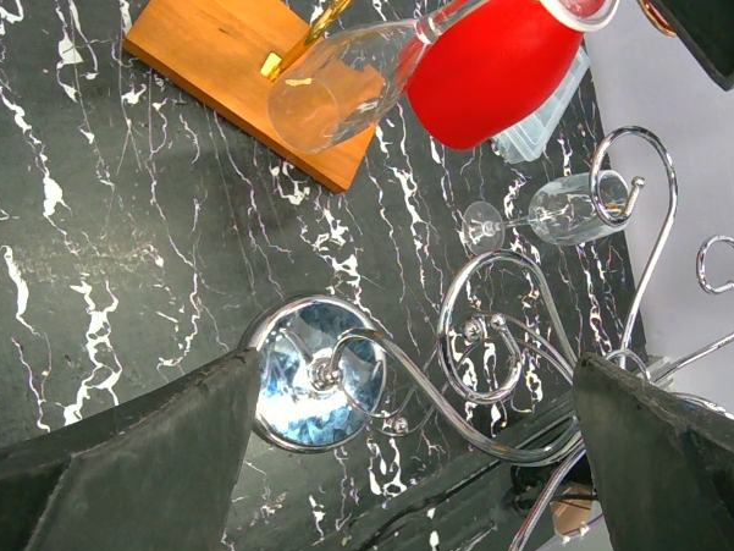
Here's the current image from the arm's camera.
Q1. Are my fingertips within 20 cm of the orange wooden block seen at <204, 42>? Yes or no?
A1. No.

